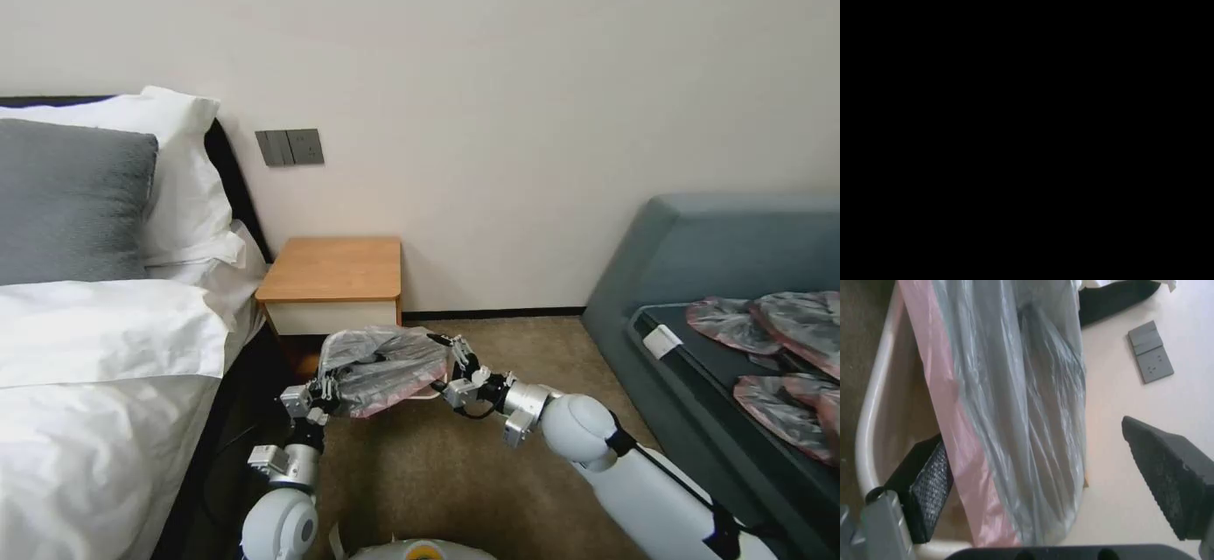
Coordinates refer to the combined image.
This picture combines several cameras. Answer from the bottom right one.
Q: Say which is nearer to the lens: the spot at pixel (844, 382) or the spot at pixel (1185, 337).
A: The spot at pixel (844, 382).
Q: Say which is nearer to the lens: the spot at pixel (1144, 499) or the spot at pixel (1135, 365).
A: The spot at pixel (1144, 499).
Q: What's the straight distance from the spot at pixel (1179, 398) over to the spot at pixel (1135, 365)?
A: ~153 mm.
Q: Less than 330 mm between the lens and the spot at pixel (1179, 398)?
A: No.
